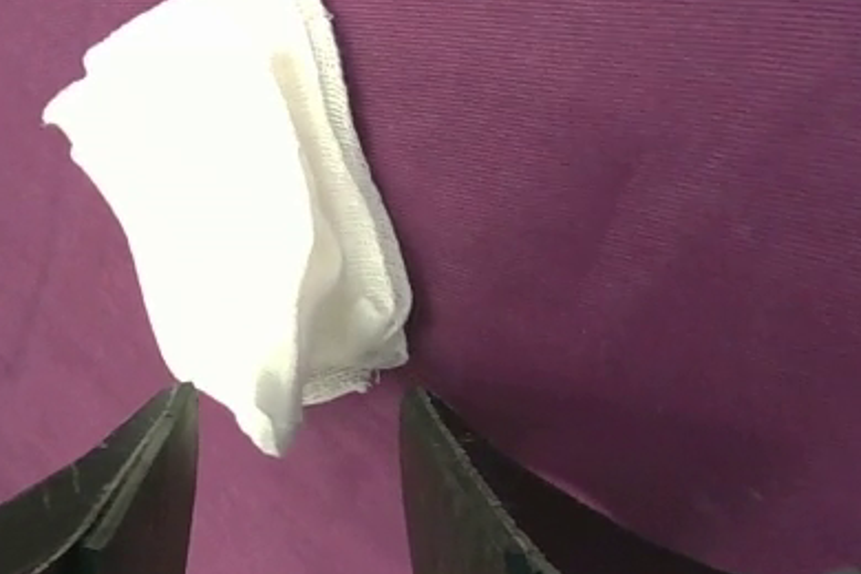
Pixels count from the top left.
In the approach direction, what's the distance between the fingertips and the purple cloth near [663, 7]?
0.7 inches.

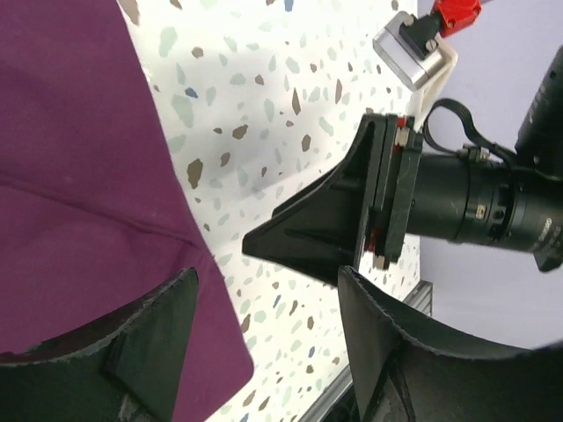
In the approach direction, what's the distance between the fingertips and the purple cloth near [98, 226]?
1.9 inches.

